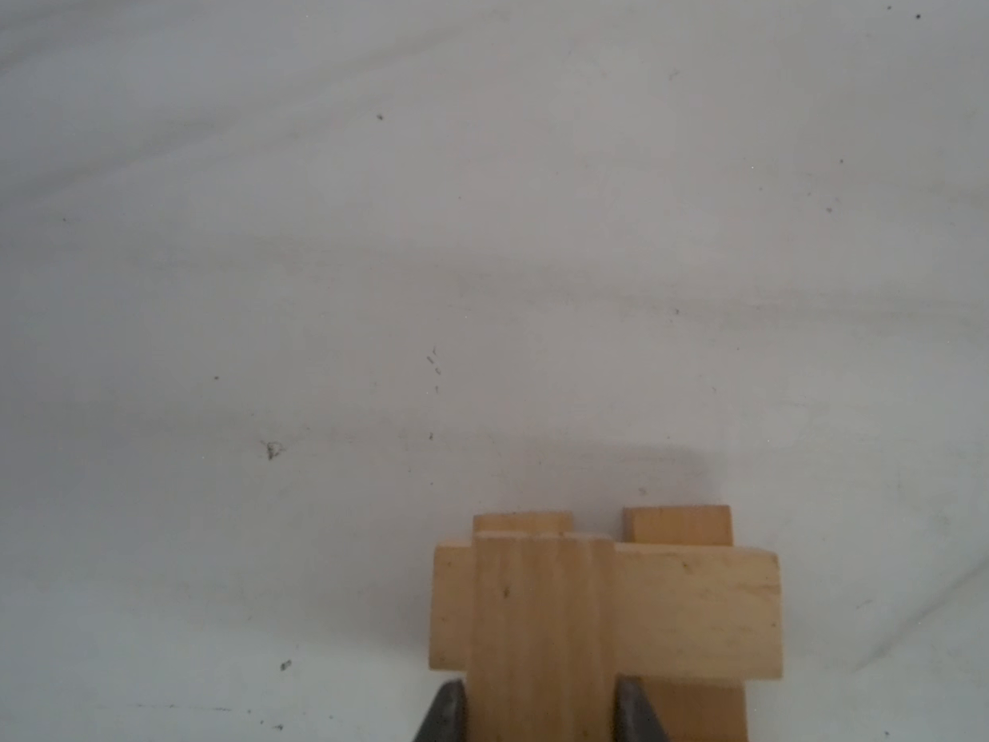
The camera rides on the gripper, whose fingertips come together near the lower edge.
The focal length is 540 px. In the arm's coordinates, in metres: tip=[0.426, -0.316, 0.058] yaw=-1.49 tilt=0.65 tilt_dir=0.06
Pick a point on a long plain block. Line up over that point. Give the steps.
Long plain block: pixel (540, 607)
Spot straight below the gripper: (536, 717)
Error right in the picture ≈ 0.001 m
Error up in the picture ≈ 0.019 m
Picture right, in the arm's axes = (cos(yaw), sin(yaw)) = (cos(-1.49), sin(-1.49)) = (0.081, -0.997)
Picture up, in the arm's axes = (-sin(yaw), cos(yaw)) = (0.997, 0.081)
Move = error right × picture right + error up × picture up = 0.001 × (0.081, -0.997) + 0.019 × (0.997, 0.081) = (0.019, 0.001) m
New position = tip + move = (0.426, -0.316) + (0.019, 0.001) = (0.445, -0.315) m
Length of the move = √(0.019² + 0.001²) = 0.019 m
Lined up already (within 0.02 m)? 0.019 < 0.02, so yes
